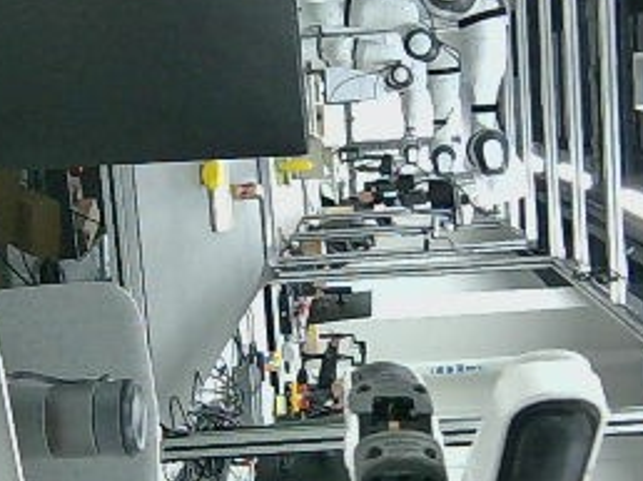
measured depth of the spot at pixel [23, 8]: 67.0 cm
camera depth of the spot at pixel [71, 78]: 68.9 cm
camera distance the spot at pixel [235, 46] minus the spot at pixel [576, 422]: 47.6 cm
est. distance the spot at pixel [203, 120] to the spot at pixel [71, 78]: 8.2 cm
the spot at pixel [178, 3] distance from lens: 65.9 cm
